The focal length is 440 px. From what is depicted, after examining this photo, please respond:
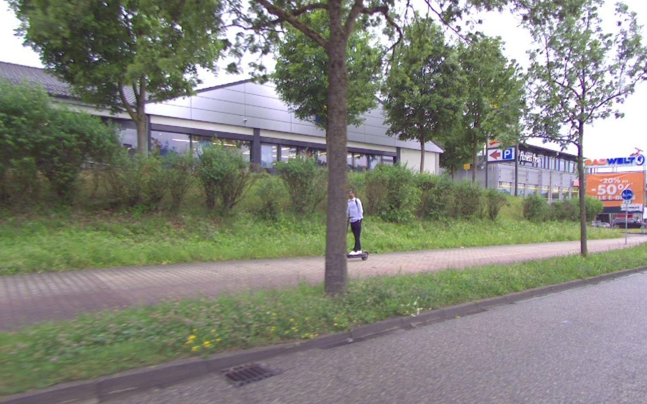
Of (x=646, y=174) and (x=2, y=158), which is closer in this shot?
(x=2, y=158)

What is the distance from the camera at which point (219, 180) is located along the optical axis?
1463 cm

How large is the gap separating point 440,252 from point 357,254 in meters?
4.09

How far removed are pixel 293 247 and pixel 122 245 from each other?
4740 millimetres

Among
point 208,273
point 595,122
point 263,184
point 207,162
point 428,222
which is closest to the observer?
point 208,273

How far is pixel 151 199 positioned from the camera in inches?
580

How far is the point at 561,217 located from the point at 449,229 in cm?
1487

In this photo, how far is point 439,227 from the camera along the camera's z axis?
21.4 meters

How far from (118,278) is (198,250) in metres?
3.08

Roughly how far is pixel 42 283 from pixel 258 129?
65.6 feet

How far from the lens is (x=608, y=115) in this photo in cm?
1260

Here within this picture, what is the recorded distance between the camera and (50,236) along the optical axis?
33.3 feet

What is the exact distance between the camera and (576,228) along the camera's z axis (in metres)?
26.4

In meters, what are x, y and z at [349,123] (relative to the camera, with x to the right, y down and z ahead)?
(0.41, -1.17, 6.90)

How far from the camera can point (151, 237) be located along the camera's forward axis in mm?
10982

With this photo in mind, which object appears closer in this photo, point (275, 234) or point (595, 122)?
point (595, 122)

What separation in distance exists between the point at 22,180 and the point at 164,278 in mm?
6239

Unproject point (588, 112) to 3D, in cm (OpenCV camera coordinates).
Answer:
(762, -247, 1243)

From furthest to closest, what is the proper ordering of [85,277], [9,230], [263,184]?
[263,184] → [9,230] → [85,277]

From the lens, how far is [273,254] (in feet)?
42.3

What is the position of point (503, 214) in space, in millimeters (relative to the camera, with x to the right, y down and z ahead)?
(11645, 779, 27990)

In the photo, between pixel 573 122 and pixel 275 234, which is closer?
pixel 573 122

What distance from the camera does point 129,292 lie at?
7.47 meters
